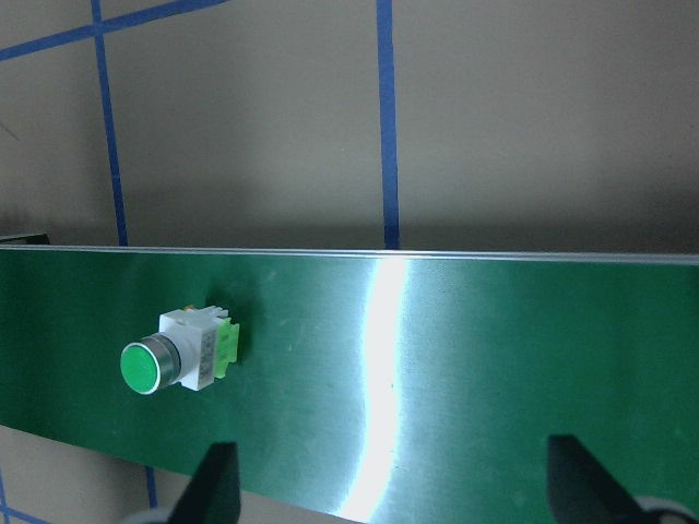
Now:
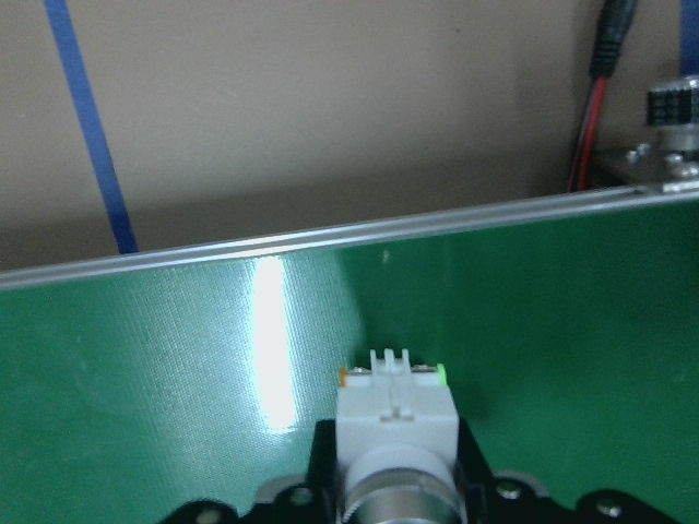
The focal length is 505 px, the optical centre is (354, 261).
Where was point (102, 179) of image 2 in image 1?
[386, 199]
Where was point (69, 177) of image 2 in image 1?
[363, 195]
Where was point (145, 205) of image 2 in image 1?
[413, 222]
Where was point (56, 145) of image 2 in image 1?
[360, 172]
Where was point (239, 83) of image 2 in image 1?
[508, 145]
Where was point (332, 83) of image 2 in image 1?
[582, 153]
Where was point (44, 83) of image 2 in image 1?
[365, 129]
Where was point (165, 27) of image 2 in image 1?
[462, 101]
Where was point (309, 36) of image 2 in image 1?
[570, 118]
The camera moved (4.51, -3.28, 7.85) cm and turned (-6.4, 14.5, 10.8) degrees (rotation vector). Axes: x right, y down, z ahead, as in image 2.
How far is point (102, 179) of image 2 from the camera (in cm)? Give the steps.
Same point in image 1: (386, 199)
Lens distortion: small
Corrected for the turn = (386, 199) rotated by (6.4, -14.5, -10.8) degrees = (239, 146)
Disparity in x = 239 - 102 = 137 px
Pixels from centre = 239 - 354 = -115 px
Depth = (focal length × move right - pixels from centre × move ahead) / disparity = (505 × 4.51 - (-115) × 7.85) / 137 = (2277.55 - (-902.75)) / 137 = 3180.3 / 137 = 23.2 cm
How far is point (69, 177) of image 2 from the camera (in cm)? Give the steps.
Same point in image 1: (363, 195)
Lens distortion: small
Corrected for the turn = (363, 195) rotated by (6.4, -14.5, -10.8) degrees = (213, 145)
Disparity in x = 213 - 69 = 144 px
Pixels from centre = 213 - 354 = -141 px
Depth = (focal length × move right - pixels from centre × move ahead) / disparity = (505 × 4.51 - (-141) × 7.85) / 144 = (2277.55 - (-1106.85)) / 144 = 3384.4 / 144 = 23.5 cm
